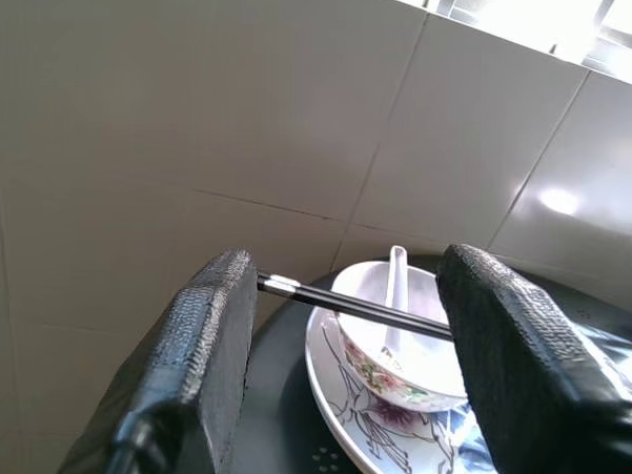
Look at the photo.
| Euclidean the surface at (x=272, y=212)–the surface at (x=36, y=89) | 26.2 centimeters |
| the surface at (x=272, y=212) depth estimate | 49.4 centimeters |
| distance camera to the surface at (x=13, y=384) | 64.1 centimeters |
| the surface at (x=562, y=122) vs the surface at (x=307, y=292) farther | the surface at (x=562, y=122) |
| the surface at (x=294, y=33) to the surface at (x=562, y=122) straight line | 30.5 centimeters |
| Euclidean distance the surface at (x=451, y=288) to the surface at (x=307, y=292) | 19.4 centimeters |
| viewer distance to the surface at (x=36, y=89) | 40.0 centimeters |
| foreground pick, the surface at (x=294, y=33) vs the surface at (x=451, y=288) | the surface at (x=451, y=288) |
